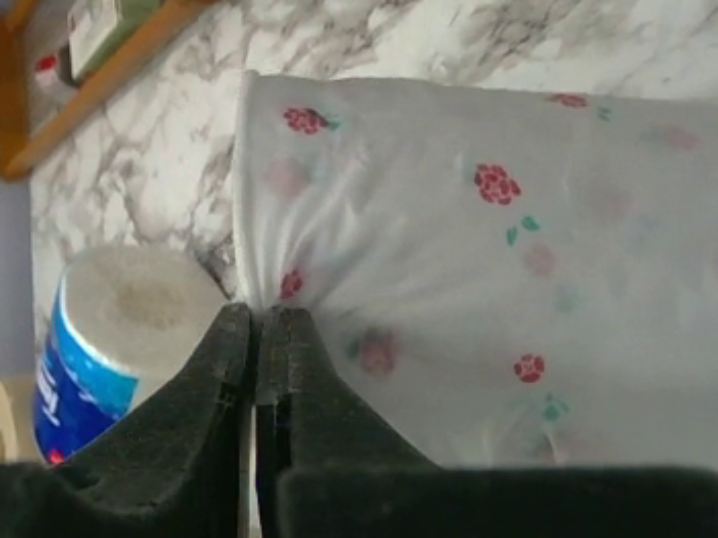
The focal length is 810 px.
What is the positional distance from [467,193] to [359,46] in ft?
0.789

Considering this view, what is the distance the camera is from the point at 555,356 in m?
0.157

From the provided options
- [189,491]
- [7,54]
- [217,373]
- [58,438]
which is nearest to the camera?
[189,491]

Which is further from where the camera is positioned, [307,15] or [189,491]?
[307,15]

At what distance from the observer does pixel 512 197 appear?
16.0 cm

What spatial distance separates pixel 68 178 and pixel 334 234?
0.669 m

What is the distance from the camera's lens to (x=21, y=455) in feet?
1.642

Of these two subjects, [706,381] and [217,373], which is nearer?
[217,373]

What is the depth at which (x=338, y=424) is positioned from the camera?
0.296ft

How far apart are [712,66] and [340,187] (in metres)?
0.149

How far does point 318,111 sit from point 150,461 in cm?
9.7

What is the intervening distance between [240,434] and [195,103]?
45.9cm

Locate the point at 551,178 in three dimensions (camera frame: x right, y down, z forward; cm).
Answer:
(3.8, -1.8, 16.4)

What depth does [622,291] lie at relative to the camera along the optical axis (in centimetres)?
16.1

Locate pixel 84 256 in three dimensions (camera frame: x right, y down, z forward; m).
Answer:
(-0.160, -0.007, 0.461)

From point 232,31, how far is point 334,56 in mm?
114

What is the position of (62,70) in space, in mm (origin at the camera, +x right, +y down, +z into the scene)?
(-244, -163, 636)

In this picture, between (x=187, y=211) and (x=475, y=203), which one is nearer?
(x=475, y=203)

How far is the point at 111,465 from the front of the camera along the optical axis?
76mm

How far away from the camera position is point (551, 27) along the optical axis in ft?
0.946

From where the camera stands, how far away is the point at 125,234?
0.630 meters

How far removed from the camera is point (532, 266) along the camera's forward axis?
0.157 meters

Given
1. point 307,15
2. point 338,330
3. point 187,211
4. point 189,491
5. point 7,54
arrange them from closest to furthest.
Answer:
point 189,491 → point 338,330 → point 307,15 → point 187,211 → point 7,54
